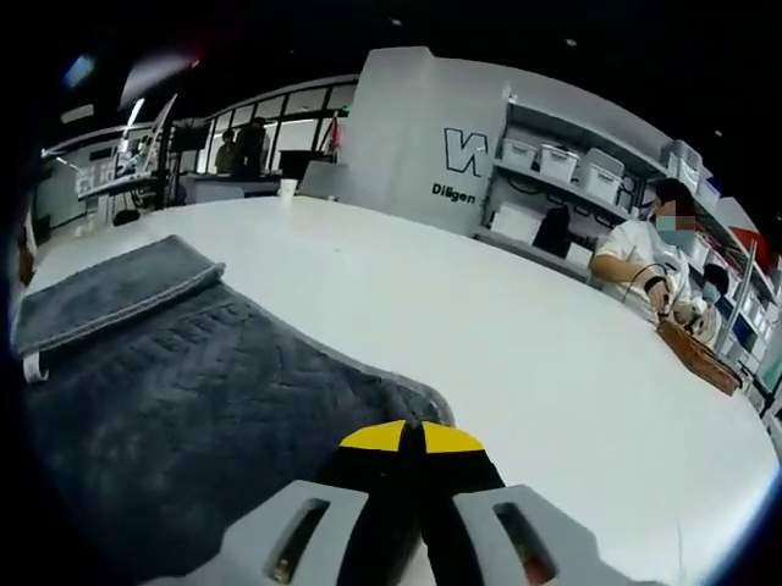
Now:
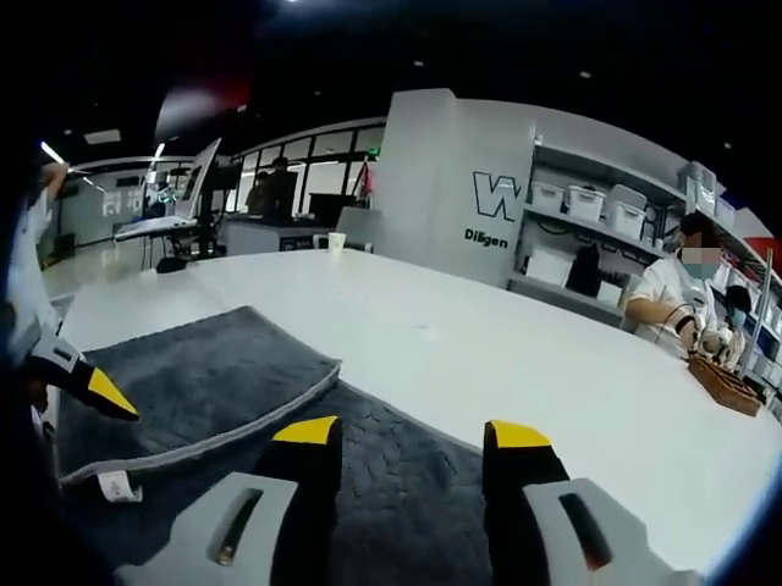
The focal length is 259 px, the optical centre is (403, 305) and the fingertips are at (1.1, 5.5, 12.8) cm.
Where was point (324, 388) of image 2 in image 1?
[198, 284]
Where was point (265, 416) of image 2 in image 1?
[139, 303]
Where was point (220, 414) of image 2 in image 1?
[114, 309]
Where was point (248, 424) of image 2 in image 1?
[124, 308]
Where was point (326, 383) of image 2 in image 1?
[201, 280]
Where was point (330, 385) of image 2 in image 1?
[207, 283]
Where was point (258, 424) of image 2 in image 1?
[133, 310]
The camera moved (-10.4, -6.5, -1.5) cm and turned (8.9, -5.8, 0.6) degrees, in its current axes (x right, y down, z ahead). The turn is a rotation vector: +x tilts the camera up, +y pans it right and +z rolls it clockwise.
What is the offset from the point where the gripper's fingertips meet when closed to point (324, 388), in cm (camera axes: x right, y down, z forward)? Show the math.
In image 1: (198, 284)
Lens distortion: too large to triangulate
Depth by eye ~ 22.5 cm
Right of the camera ~ -7.5 cm
Down from the camera ~ 7.7 cm
From the fingertips = (right, down, depth) - fingertips = (-7.5, 7.7, 22.5) - (1.1, 5.5, 12.8) = (-8.6, 2.2, 9.7) cm
Would the fingertips close on that exact spot? no
